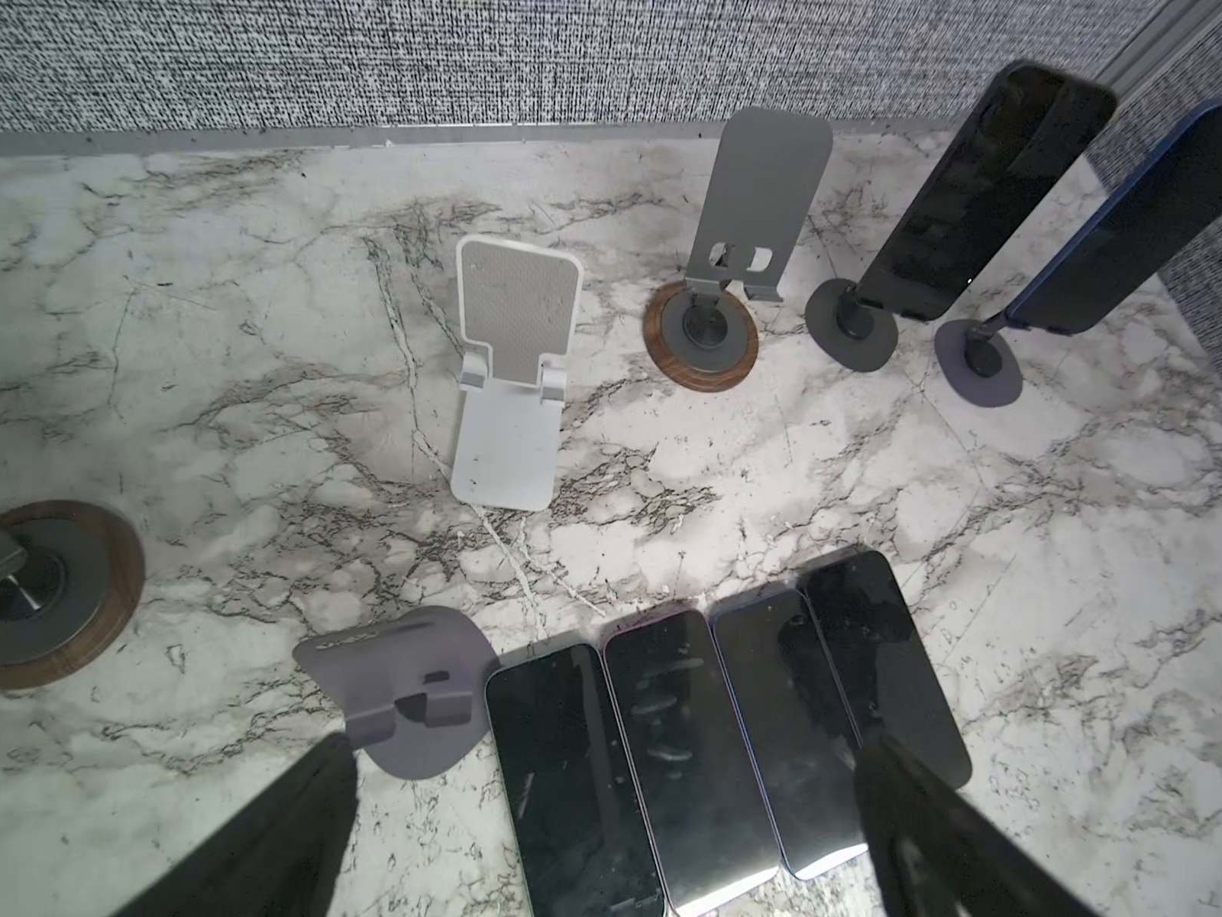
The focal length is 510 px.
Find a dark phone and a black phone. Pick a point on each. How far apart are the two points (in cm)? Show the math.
Dark phone: at (589, 867), depth: about 27.9 cm
Black phone: at (1159, 199), depth: about 32.3 cm
Difference in the image plane: about 51.1 cm
Depth difference = 32.3 - 27.9 = 4.4 cm
Total distance = sqrt(difference in the image plane^2 + depth difference^2) = sqrt(51.1^2 + 4.4^2) = 51.3 cm
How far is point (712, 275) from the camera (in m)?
0.347
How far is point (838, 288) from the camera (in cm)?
45.1
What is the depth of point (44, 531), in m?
0.282
